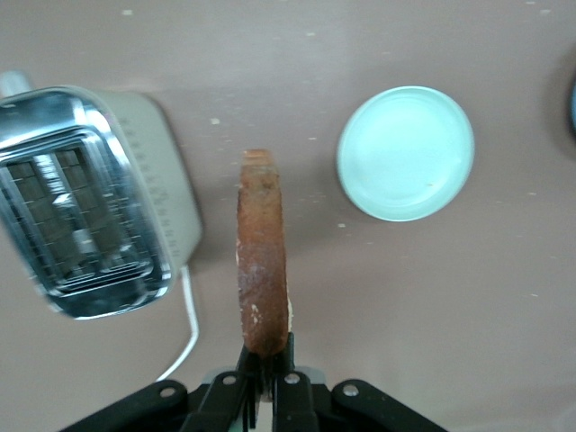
I need the width of the blue plate seen at <405, 157>.
1) 0.203 metres
2) 0.108 metres
Answer: 1)
